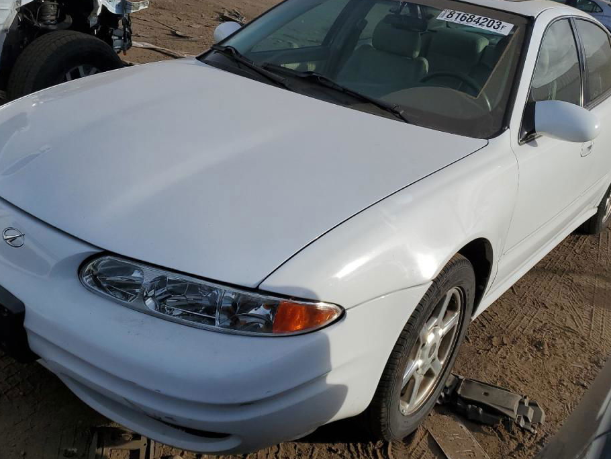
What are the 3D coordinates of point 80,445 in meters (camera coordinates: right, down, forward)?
(-0.77, 0.74, 2.40)

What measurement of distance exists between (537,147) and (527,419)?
3.71ft

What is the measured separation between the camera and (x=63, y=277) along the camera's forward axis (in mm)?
2029

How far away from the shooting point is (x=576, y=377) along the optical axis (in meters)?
3.23

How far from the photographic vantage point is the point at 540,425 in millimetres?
2870

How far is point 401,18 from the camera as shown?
3.34 metres

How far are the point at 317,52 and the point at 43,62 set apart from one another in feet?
6.51

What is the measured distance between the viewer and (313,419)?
6.65 feet

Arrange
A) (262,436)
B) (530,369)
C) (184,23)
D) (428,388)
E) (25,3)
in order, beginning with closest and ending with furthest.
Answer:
1. (262,436)
2. (428,388)
3. (530,369)
4. (25,3)
5. (184,23)

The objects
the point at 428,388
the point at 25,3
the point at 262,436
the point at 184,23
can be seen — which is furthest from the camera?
the point at 184,23

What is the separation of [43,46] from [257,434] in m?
3.45

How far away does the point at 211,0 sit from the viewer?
14.2 m

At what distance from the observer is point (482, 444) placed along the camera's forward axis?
2.71 metres

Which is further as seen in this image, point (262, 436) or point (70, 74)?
point (70, 74)

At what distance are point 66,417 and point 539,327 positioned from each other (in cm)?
234

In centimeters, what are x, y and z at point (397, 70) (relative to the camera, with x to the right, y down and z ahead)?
(43, -73, 316)

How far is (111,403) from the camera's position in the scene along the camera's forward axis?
2051 mm

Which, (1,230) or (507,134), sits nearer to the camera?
(1,230)

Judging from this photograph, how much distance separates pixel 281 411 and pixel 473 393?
4.14 ft

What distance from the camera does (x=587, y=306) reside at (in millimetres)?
3897

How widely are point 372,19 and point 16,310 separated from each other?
7.31 ft

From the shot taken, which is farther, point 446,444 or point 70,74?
point 70,74

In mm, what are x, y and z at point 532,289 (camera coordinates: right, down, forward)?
(1308, 344, 3998)
